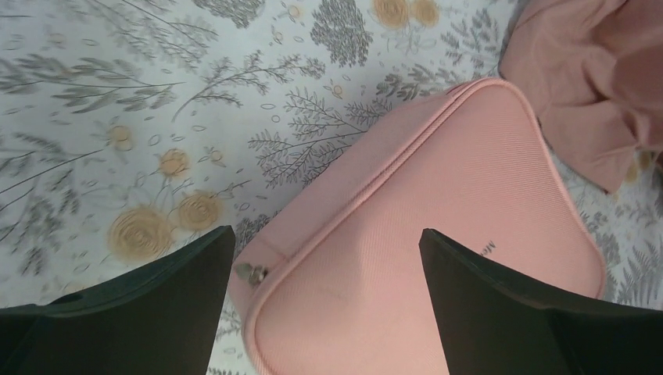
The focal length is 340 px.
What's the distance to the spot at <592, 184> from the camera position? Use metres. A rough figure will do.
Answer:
0.44 m from the camera.
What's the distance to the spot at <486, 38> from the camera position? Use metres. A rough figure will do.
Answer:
0.36 m from the camera.
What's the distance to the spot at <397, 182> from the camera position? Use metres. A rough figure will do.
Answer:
0.19 m from the camera.
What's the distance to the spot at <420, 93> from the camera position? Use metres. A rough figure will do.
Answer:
0.33 m from the camera.
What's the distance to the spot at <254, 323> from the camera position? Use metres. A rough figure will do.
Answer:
0.17 m from the camera.
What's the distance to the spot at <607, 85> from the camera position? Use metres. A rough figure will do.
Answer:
0.42 m from the camera.
